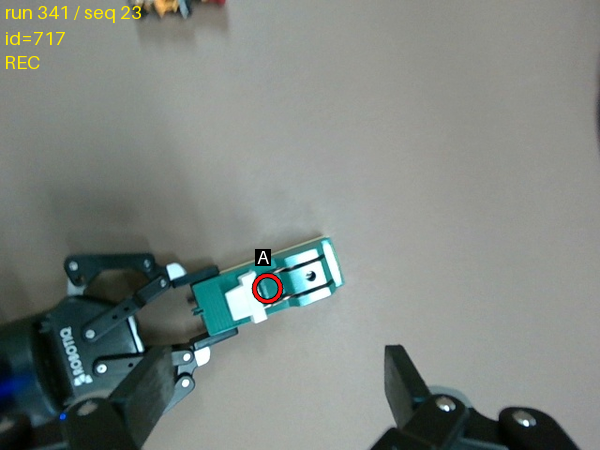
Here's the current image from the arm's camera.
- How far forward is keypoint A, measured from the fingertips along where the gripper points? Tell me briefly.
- Something like 13.1 cm.
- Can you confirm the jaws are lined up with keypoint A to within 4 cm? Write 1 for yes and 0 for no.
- 1
